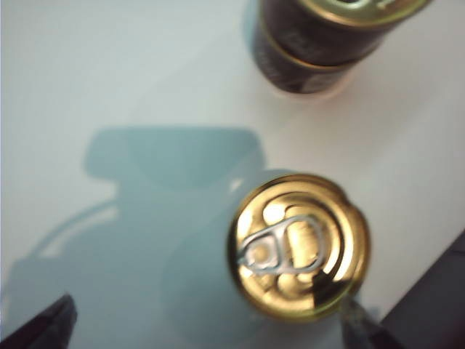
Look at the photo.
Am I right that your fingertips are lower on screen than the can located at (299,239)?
yes
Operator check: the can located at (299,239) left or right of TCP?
right
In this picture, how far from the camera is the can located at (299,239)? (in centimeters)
12.5 cm
